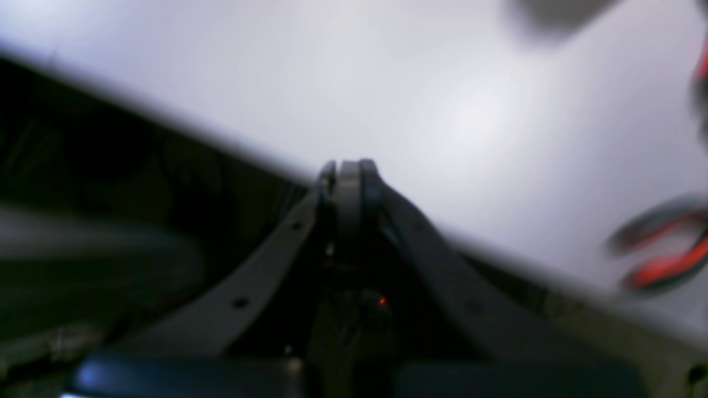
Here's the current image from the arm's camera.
Determine whether the spot at pixel (x=676, y=166) is positioned at a distance of less than 20 cm from the camera. Reply YES or NO. NO
What's the camera's distance to the spot at pixel (x=315, y=95), in centimeters? 21.6
How far into the scene is the spot at pixel (x=623, y=59), counting from the camera, in centimeters? 23.2
Is the camera more than 40 cm away from the spot at pixel (x=416, y=118)? Reply YES or NO. NO
Say the depth of the spot at pixel (x=439, y=102). I need it in centimeters. 22.4
Depth estimate for the spot at pixel (x=539, y=128), please. I need it in centimeters. 22.7
Using depth, how far is the spot at pixel (x=315, y=95) from the spot at pixel (x=416, y=118), in centimeters? 7.5
Measure how far the spot at pixel (x=459, y=138) and the spot at pixel (x=676, y=166) are from each other. I need it in centimeters. 18.7
